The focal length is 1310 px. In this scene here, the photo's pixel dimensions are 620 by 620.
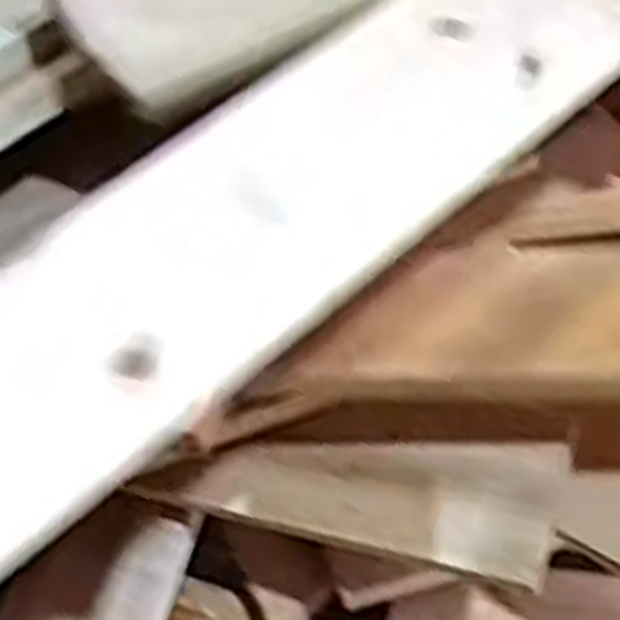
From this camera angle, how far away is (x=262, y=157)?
18.78 inches

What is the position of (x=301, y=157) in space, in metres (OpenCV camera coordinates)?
(-0.003, -0.055, 0.483)

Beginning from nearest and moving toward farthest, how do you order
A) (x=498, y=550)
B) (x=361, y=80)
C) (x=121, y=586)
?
(x=361, y=80) < (x=498, y=550) < (x=121, y=586)

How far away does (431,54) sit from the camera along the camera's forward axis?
520 millimetres

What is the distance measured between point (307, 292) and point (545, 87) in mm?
144

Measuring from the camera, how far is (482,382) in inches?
21.32

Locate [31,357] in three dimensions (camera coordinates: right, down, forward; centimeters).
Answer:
(-9.2, 1.6, 43.0)

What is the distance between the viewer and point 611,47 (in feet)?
1.84

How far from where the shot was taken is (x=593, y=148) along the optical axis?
2.374 ft

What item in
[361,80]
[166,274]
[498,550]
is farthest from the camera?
[498,550]

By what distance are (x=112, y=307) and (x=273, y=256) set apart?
63mm

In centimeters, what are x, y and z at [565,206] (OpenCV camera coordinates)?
(13.6, -5.5, 71.4)

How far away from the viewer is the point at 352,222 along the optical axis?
48.7 centimetres

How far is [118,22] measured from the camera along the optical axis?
20.05 inches

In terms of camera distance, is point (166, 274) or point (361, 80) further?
point (361, 80)

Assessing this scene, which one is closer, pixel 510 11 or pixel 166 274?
pixel 166 274

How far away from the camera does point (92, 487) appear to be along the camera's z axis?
1.445 ft

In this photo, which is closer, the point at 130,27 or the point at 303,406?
the point at 130,27

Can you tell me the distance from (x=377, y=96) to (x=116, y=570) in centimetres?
26.4

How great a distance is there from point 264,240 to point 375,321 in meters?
0.12

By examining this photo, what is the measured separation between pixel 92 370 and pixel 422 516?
7.41 inches

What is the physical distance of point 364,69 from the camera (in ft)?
1.66

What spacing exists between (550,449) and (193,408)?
0.601 feet
